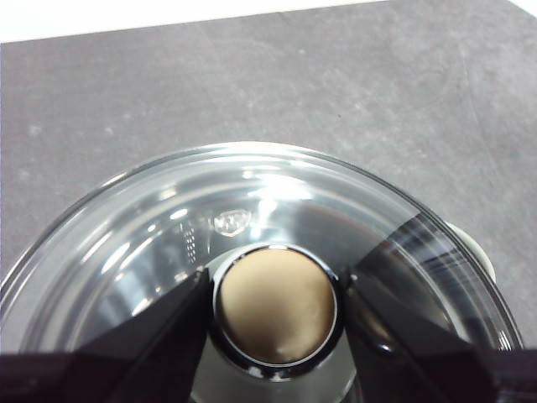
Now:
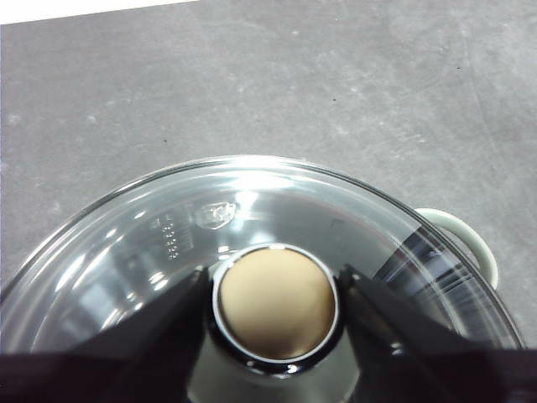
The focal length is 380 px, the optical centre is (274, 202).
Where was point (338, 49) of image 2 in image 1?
[343, 68]
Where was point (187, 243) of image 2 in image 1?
[205, 248]
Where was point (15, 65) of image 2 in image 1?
[35, 78]
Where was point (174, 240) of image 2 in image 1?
[193, 245]
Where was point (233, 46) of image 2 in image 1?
[243, 64]
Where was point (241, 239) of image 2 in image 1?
hidden
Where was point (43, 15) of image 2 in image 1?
[61, 31]
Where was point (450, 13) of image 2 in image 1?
[450, 35]
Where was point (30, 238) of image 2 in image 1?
hidden
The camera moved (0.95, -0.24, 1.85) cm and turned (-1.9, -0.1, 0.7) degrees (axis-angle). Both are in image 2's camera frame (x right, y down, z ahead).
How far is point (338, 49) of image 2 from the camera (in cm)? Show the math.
Same point in image 1: (343, 68)
Lens distortion: small
With the camera's turn undone = (343, 68) rotated by (1.9, 0.1, -0.7) degrees = (343, 53)
Disparity in x = 343 - 338 = 5 px, too small to triangulate
Depth: about 56.1 cm
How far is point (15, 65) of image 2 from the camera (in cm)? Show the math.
Same point in image 1: (35, 78)
Lens distortion: small
With the camera's turn undone = (35, 78) rotated by (1.9, 0.1, -0.7) degrees = (32, 67)
Disparity in x = 32 - 15 = 17 px
Pixels from centre = 32 - 274 = -242 px
Depth = (focal length * move right - pixels from centre * move ahead) / disparity = (380 * 0.95 - (-242) * 1.85) / 17 = (361 - (-447.7)) / 17 = 808.7 / 17 = 47.6 cm
